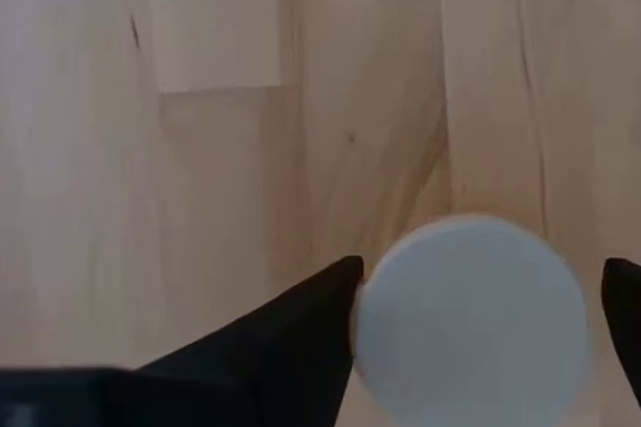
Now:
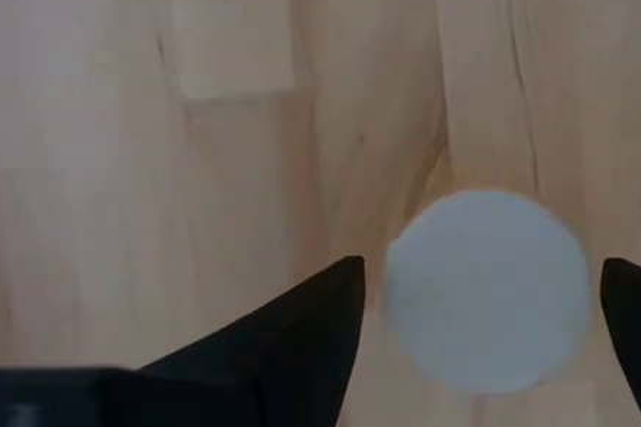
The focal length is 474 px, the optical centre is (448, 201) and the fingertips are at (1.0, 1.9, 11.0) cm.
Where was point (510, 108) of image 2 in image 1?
[516, 112]
